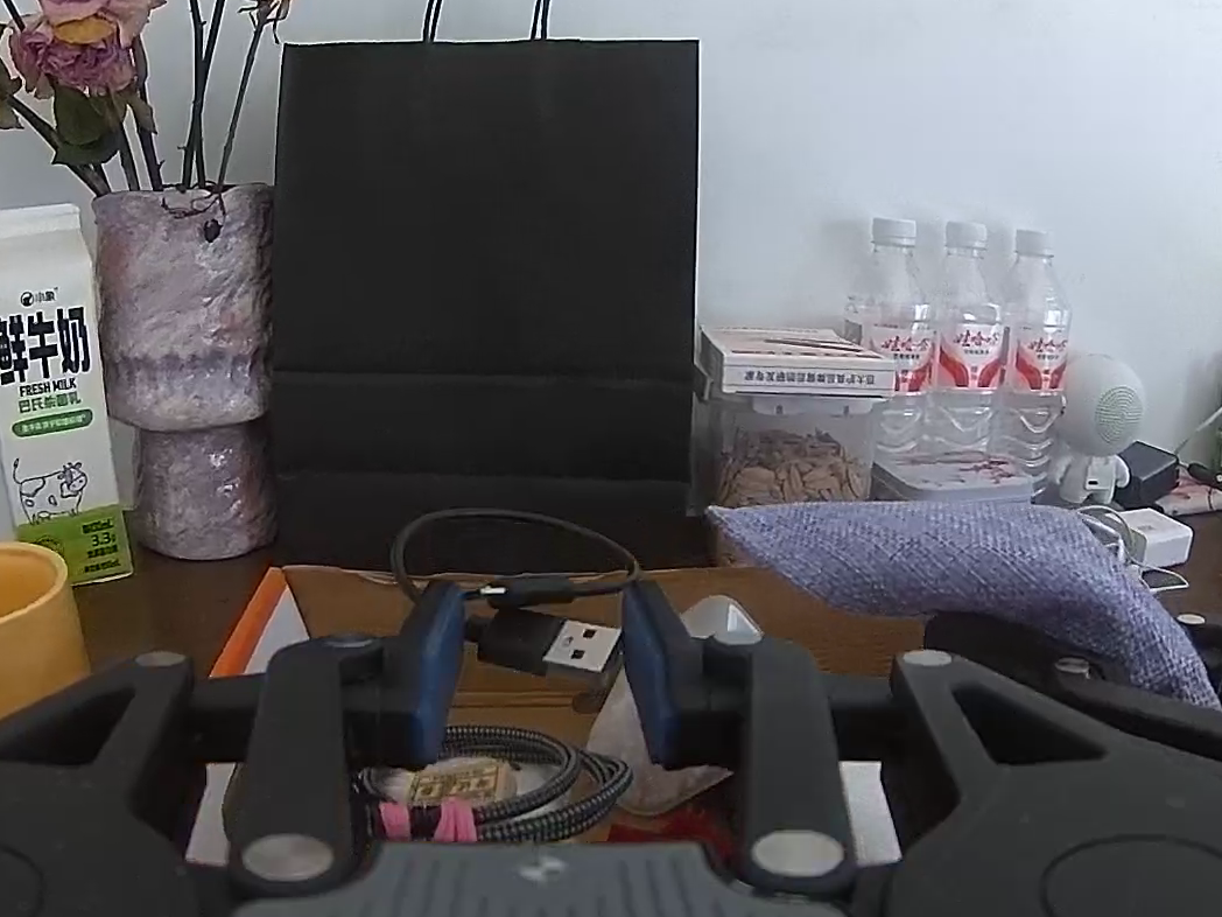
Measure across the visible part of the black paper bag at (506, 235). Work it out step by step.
Real size ≈ 24.6 cm
Endpoints: (276, 235), (694, 236)
Size in the image = √((694 - 276)² + (236 - 235)²) = 418 px
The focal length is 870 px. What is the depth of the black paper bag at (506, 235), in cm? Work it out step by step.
Depth = focal length · real size / size in the image = 870 · 24.6 / 418 = 51.2 cm
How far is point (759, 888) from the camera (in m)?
0.06
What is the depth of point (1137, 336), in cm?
63.2
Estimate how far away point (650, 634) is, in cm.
11.6
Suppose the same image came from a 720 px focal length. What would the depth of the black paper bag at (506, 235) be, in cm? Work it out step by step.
Depth = focal length · real size / size in the image = 720 · 24.6 / 418 = 42.4 cm
